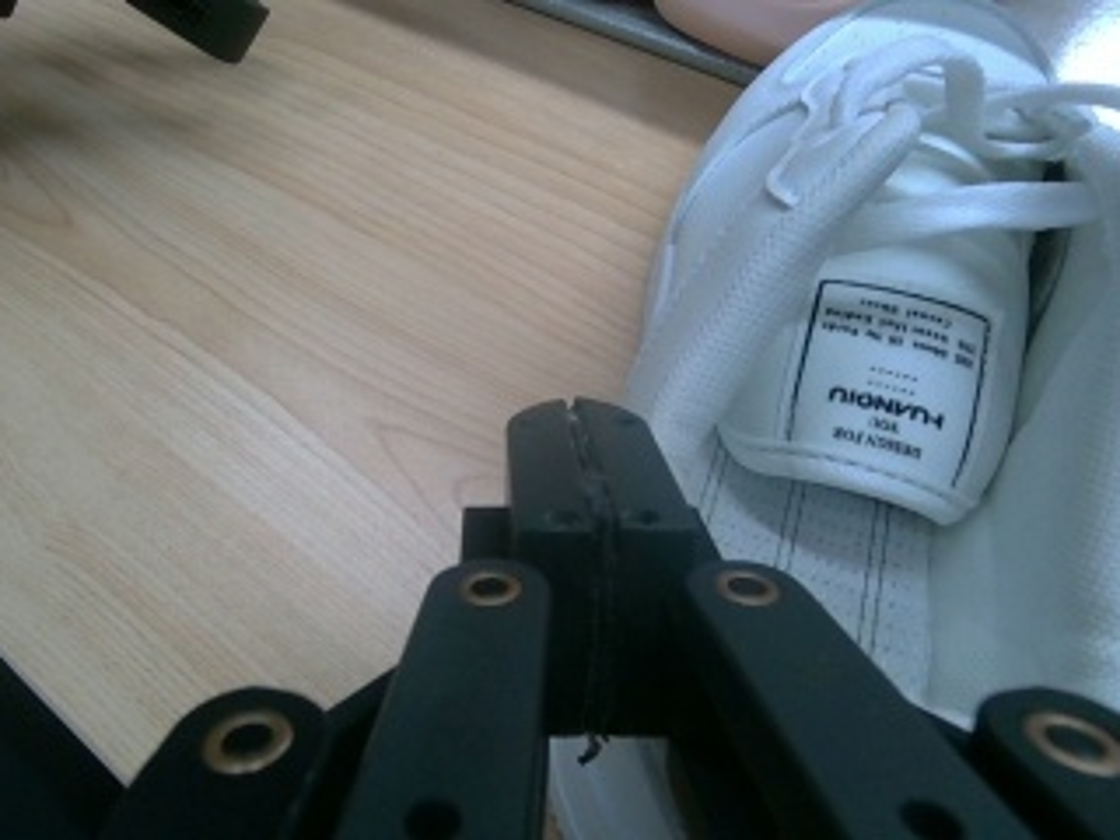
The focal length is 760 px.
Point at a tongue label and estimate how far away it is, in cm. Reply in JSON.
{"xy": [890, 365], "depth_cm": 16.3}
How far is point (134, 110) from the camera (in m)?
0.296
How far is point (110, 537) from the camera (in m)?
0.192
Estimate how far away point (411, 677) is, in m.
0.060
